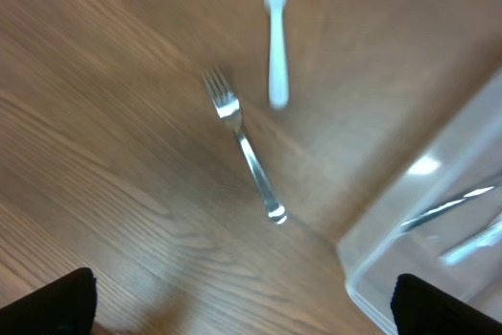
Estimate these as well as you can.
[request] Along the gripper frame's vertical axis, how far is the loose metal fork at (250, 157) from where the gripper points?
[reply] 7.2 centimeters down.
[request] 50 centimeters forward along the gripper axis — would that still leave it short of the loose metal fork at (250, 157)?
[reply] No.
